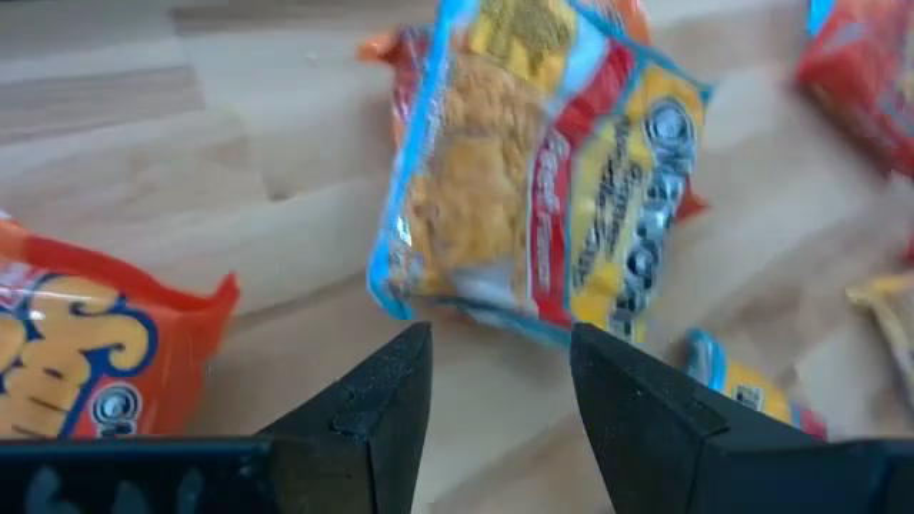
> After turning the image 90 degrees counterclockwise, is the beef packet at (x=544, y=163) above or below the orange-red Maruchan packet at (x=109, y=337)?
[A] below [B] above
B
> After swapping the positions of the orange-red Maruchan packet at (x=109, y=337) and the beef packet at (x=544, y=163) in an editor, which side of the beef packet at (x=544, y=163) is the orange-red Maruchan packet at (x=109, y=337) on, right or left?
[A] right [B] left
A
